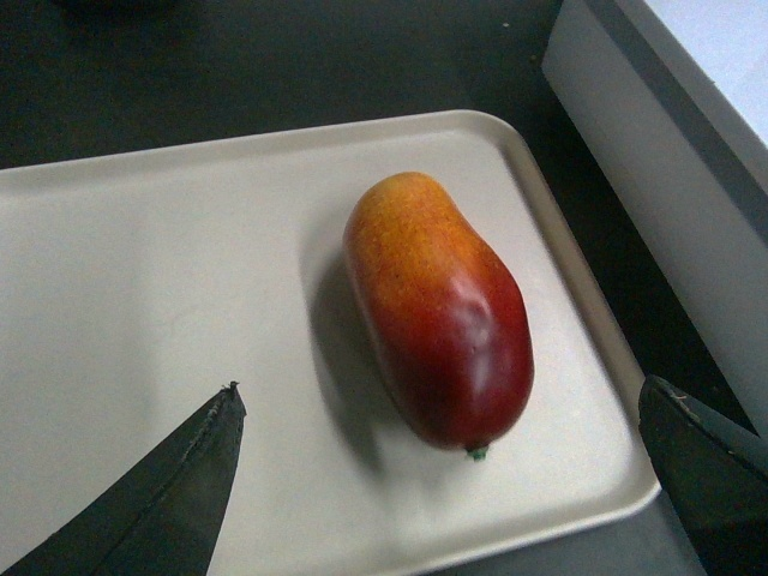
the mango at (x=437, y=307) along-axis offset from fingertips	6.1 centimetres
